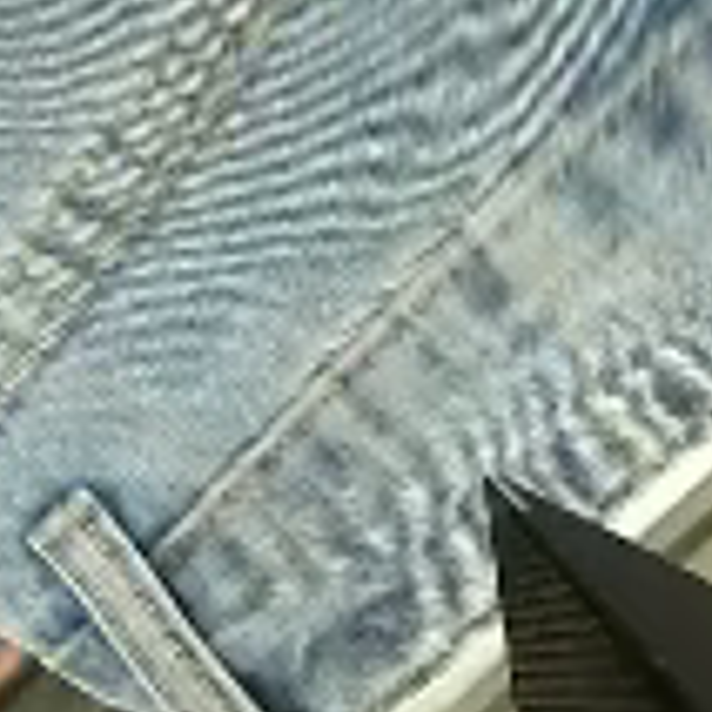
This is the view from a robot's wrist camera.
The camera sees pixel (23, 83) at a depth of 11.1 inches.
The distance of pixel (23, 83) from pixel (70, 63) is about 0.4 inches.
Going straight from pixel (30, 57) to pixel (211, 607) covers 4.6 inches.
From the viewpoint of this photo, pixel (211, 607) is 12.4 inches away.
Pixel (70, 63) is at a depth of 11.0 inches.
